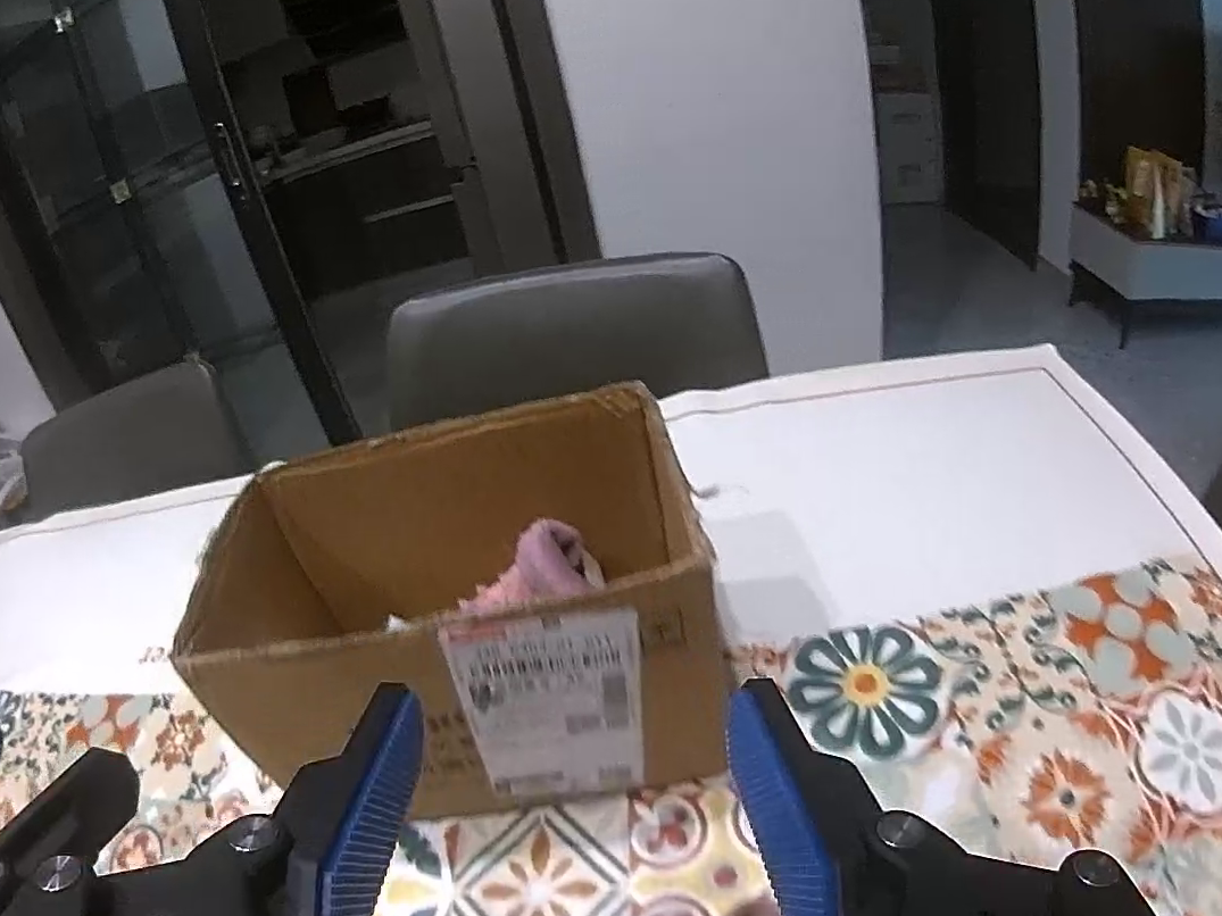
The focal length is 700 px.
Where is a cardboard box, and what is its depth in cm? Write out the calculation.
Position in the image: (338, 541)
Opposite edges: (413, 430), (475, 811)
Size in pixels = sqrt((475 - 413)^2 + (811 - 430)^2) = 386 px
Physical size: about 20.1 cm
Depth = focal length * physical size / size in pixels = 700 * 20.1 / 386 = 36.5 cm
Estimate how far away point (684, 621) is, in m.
0.255
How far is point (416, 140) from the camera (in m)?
2.873
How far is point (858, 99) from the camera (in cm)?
109.7
